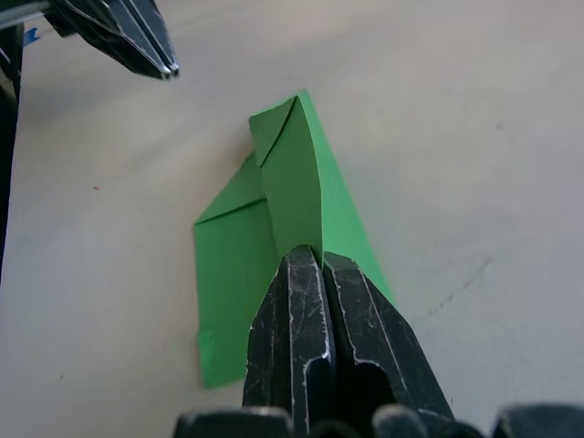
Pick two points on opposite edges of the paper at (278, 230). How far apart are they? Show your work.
True size ≈ 6.9 cm
Opposite edges: (197, 265), (351, 201)
Size in the image = sqrt((351 - 197)^2 + (265 - 201)^2) = 167 px
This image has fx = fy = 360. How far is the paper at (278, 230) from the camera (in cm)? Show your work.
Distance from the camera = focal length * true size / size in the image = 360 * 6.9 / 167 = 14.9 cm
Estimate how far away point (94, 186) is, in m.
0.194
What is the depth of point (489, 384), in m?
0.096
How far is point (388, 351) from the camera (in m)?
0.059
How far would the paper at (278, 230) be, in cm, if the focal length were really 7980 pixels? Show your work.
Distance from the camera = focal length * true size / size in the image = 7980 * 6.9 / 167 = 329.7 cm
